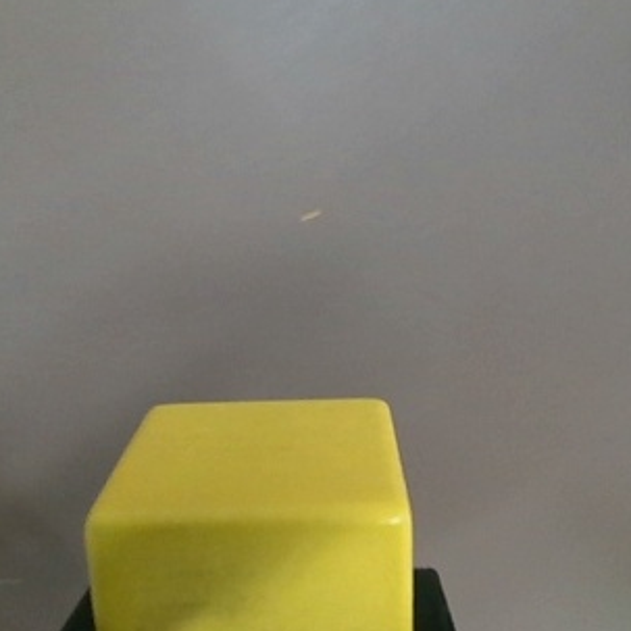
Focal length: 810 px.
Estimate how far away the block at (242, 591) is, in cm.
12.6
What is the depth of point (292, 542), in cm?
12.3
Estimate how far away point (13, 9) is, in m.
0.46
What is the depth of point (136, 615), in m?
0.13
